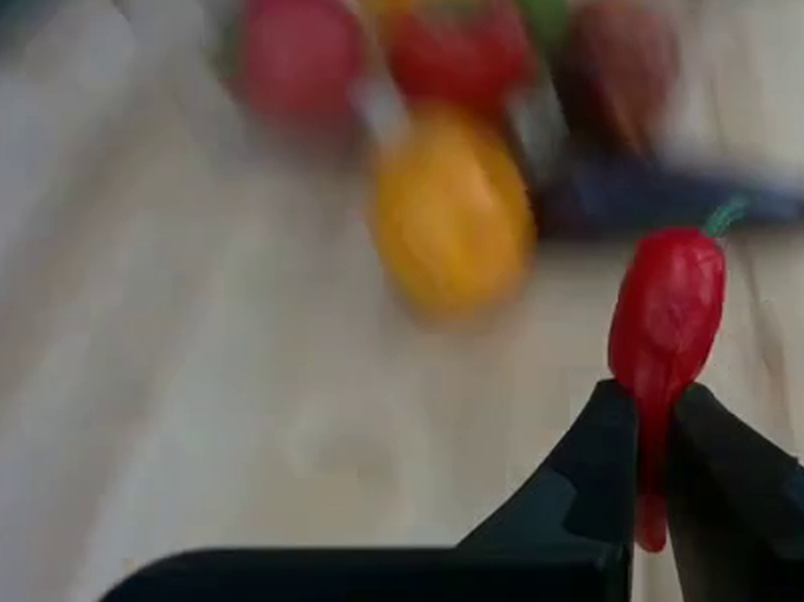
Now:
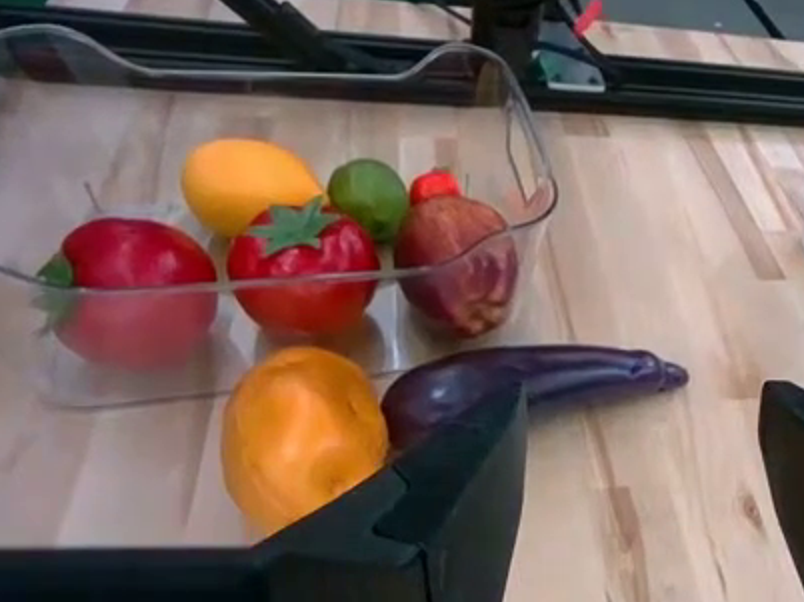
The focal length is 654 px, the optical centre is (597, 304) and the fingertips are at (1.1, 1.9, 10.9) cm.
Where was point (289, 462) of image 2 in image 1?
[440, 224]
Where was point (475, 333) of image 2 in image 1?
[627, 141]
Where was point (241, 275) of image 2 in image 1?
[395, 48]
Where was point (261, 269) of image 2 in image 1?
[416, 43]
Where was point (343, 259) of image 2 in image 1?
[499, 41]
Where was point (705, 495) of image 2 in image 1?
out of view
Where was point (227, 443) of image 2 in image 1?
[375, 203]
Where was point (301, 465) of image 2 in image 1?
[452, 229]
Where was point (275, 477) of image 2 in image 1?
[426, 237]
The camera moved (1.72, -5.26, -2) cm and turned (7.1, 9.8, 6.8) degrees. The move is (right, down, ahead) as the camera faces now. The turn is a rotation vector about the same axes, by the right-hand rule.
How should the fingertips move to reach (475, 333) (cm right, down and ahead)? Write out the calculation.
In image 1: (627, 141)
Lens distortion: small
With the camera's turn undone = (627, 141) rotated by (-7.1, -9.8, -6.8) degrees = (501, 228)
Parallax in y = 228 − 333 = -105 px
Pixels from centre = 228 − 304 = -76 px
Depth = (focal length × move down − pixels from centre × move ahead) ÷ parallax = (654 × (-5.26) − (-76) × (-2)) ÷ (-105) = (-3440.04 − 152) ÷ (-105) = -3592.04 ÷ (-105) = 34.2 cm
Right of the camera = (x − centre x) × depth ÷ focal length = (475 − 597) × 34.2 ÷ 654 = -6.4 cm
Down from the camera = (y − centre y) × depth ÷ focal length = (333 − 304) × 34.2 ÷ 654 = 1.5 cm
Offset = (right, down, depth) − fingertips = (-6.4, 1.5, 34.2) − (1.1, 1.9, 10.9) = (-7.5, -0.4, 23.3) cm
Between the fingers? no
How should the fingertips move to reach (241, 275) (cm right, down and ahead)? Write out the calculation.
In image 1: (395, 48)
Lens distortion: small
With the camera's turn undone = (395, 48) rotated by (-7.1, -9.8, -6.8) degrees = (249, 155)
Parallax in y = 155 − 275 = -120 px
Pixels from centre = 155 − 304 = -149 px
Depth = (focal length × move down − pixels from centre × move ahead) ÷ parallax = (654 × (-5.26) − (-149) × (-2)) ÷ (-120) = (-3440.04 − 298) ÷ (-120) = -3738.04 ÷ (-120) = 31.2 cm
Right of the camera ≈ -17.2 cm
Down from the camera ≈ -1.4 cm
Offset = (right, down, depth) − fingertips = (-17.2, -1.4, 31.2) − (1.1, 1.9, 10.9) = (-18.3, -3.3, 20.3) cm
Between the fingers? no
